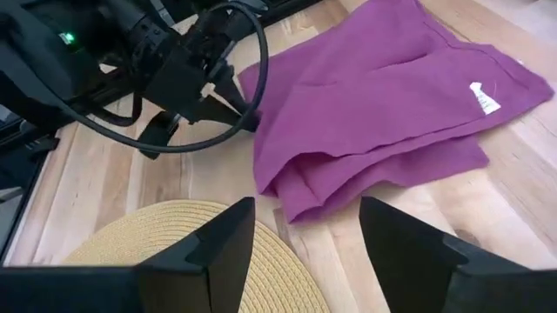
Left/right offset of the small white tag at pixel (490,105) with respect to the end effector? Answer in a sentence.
The arm's lateral step to align the jaws with the small white tag at pixel (490,105) is 17.9 cm to the right.
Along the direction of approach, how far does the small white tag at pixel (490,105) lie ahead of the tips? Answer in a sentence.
Looking down the gripper's axis, the fingertips are behind the small white tag at pixel (490,105) by 15.5 cm.
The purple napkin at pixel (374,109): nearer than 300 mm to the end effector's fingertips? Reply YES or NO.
YES
